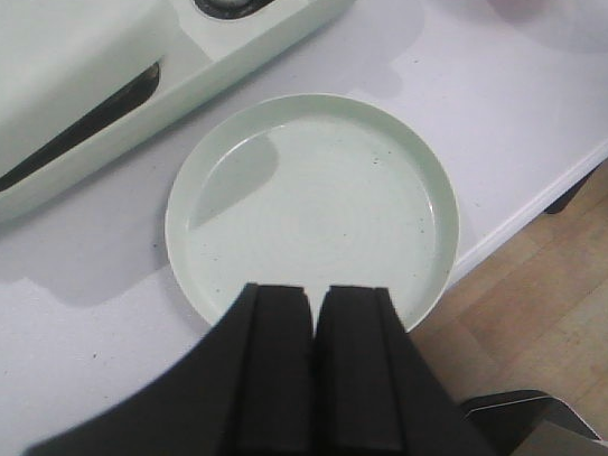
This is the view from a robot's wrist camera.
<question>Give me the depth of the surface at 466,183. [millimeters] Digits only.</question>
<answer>378</answer>
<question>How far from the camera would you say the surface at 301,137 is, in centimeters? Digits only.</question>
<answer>38.7</answer>
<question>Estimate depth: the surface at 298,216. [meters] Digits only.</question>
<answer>0.364</answer>
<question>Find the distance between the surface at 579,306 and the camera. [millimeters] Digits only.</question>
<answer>1142</answer>
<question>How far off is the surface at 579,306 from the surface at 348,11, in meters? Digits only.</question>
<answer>0.943</answer>
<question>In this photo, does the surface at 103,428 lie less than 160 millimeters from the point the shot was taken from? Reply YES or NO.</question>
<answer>YES.</answer>
